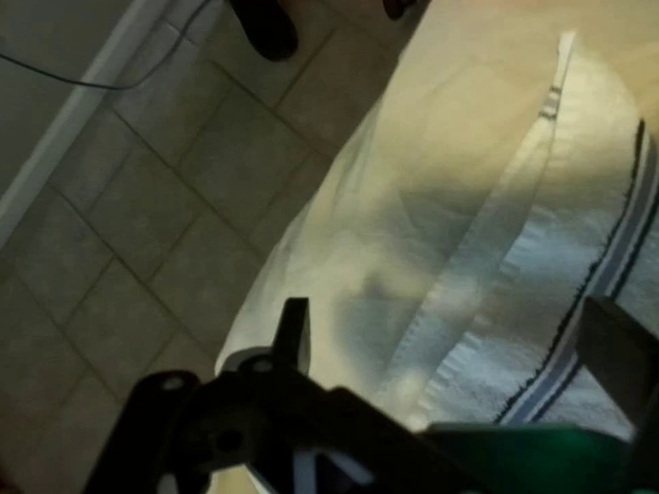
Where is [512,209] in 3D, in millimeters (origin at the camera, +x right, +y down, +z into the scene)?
(91, -19, 248)

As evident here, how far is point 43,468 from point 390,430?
1788 mm

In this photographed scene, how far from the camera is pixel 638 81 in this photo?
23.9cm

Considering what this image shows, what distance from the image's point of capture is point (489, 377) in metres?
0.24

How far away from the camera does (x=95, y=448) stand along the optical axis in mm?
1459

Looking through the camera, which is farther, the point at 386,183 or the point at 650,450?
the point at 386,183

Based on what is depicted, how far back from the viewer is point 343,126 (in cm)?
123.0

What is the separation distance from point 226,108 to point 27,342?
3.113 ft

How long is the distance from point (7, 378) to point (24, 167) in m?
0.65

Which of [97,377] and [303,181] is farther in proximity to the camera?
[97,377]

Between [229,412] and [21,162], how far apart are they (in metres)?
1.67

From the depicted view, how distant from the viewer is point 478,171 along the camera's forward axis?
0.854 ft

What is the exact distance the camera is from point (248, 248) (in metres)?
1.31

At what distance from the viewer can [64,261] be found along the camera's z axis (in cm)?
154.5

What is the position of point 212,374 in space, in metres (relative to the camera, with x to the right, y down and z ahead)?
(-0.305, 0.335, 1.331)

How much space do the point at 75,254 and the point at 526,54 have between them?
1.53m

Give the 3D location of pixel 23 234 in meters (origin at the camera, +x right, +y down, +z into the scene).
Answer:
(-0.948, -0.037, 1.614)

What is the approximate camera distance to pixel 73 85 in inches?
57.04

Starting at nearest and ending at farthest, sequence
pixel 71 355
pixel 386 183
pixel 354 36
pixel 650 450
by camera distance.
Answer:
pixel 650 450 → pixel 386 183 → pixel 354 36 → pixel 71 355

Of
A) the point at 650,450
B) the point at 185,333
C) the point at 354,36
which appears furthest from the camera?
the point at 185,333

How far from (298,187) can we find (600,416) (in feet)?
3.56

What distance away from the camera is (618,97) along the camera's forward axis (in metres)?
0.23

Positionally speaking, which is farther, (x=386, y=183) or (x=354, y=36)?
(x=354, y=36)
